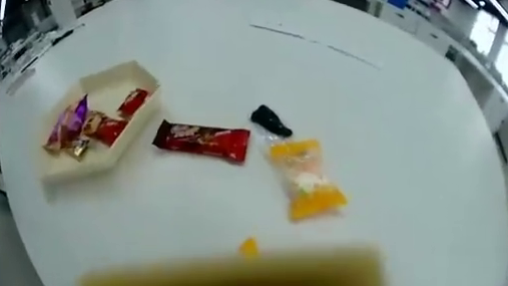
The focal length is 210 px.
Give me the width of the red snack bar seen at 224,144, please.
approximately 29 millimetres
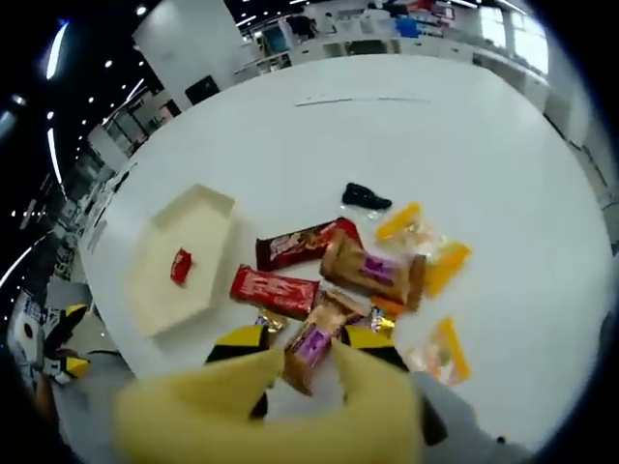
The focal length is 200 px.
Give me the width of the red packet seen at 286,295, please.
approximately 29 millimetres
